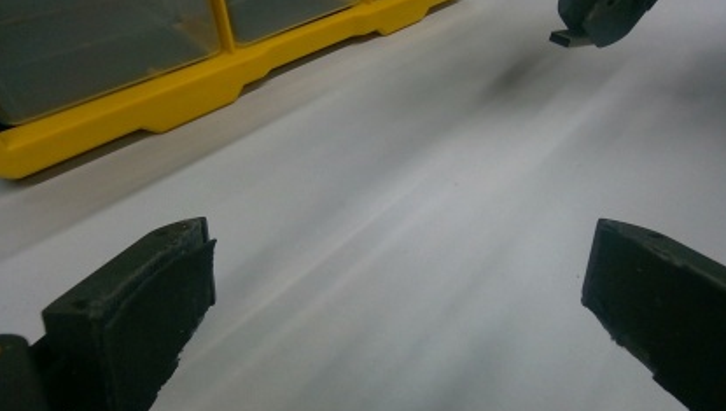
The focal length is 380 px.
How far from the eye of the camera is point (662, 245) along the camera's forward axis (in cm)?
6.6

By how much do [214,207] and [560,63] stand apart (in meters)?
0.274

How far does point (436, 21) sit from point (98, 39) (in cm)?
25.9

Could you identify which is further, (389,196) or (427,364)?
(389,196)

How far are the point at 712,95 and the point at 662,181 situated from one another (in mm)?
124

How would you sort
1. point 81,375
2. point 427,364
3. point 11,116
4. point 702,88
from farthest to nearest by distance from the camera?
1. point 702,88
2. point 11,116
3. point 427,364
4. point 81,375

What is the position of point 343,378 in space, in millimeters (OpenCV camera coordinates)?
(-7, 61, 132)

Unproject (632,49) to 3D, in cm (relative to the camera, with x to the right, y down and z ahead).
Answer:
(22.4, -12.9, 31.3)

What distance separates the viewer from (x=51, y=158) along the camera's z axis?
184 mm

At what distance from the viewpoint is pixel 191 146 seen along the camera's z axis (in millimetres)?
211

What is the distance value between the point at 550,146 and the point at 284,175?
155 millimetres

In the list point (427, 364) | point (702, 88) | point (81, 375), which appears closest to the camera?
point (81, 375)

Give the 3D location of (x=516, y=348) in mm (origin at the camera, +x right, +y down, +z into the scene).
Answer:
(58, 54, 141)

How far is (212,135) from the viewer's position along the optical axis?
0.715ft

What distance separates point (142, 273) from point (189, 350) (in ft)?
0.274

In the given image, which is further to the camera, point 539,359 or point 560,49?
point 560,49

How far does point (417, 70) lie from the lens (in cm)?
27.6

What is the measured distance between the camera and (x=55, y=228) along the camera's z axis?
17.1cm

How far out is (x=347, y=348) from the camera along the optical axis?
0.456 feet

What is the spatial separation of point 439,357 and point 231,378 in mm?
74

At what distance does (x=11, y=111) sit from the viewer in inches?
6.72

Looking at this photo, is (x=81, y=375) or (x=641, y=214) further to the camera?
(x=641, y=214)

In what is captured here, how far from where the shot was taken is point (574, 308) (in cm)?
15.3
